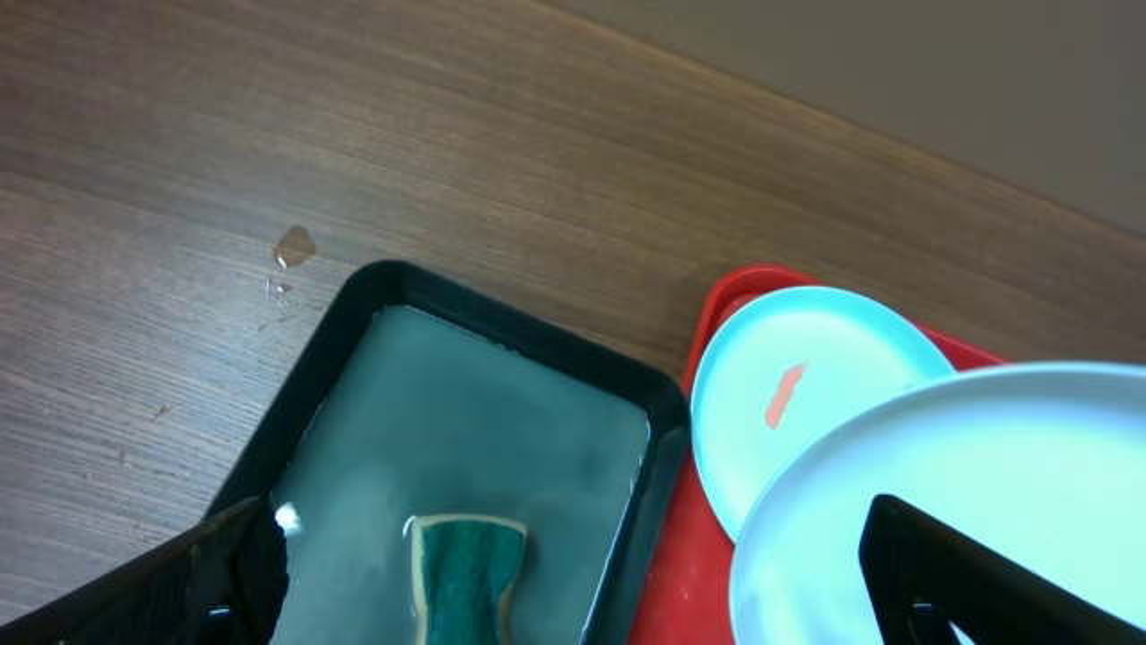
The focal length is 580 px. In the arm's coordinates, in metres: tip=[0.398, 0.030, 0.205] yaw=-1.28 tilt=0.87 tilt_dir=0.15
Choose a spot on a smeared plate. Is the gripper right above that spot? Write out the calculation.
Smeared plate: at (813, 355)
Where the gripper would land: (498, 552)
Offset right in the picture ~ 0.188 m
Offset up in the picture ~ 0.117 m
Picture right, in the arm's axes = (cos(yaw), sin(yaw)) = (cos(-1.28), sin(-1.28)) = (0.287, -0.958)
Picture up, in the arm's axes = (-sin(yaw), cos(yaw)) = (0.958, 0.287)
Move = offset right * picture right + offset up * picture up = 0.188 * (0.287, -0.958) + 0.117 * (0.958, 0.287) = (0.166, -0.147) m
New position = tip + move = (0.398, 0.030) + (0.166, -0.147) = (0.564, -0.117) m
Distance to move = sqrt(0.166**2 + (-0.147)**2) = 0.222 m
Lined up (within 0.02 m)? 0.222 >= 0.02, so no
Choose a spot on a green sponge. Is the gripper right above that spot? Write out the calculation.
Green sponge: at (468, 545)
Where the gripper would land: (498, 552)
Offset right in the picture ~ -0.014 m
Offset up in the picture ~ 0.002 m
Picture right, in the arm's axes = (cos(yaw), sin(yaw)) = (cos(-1.28), sin(-1.28)) = (0.287, -0.958)
Picture up, in the arm's axes = (-sin(yaw), cos(yaw)) = (0.958, 0.287)
Move = offset right * picture right + offset up * picture up = -0.014 * (0.287, -0.958) + 0.002 * (0.958, 0.287) = (-0.002, 0.014) m
New position = tip + move = (0.398, 0.030) + (-0.002, 0.014) = (0.396, 0.044) m
Distance to move = sqrt((-0.002)**2 + 0.014**2) = 0.014 m
Lined up (within 0.02 m)? 0.014 < 0.02, so yes
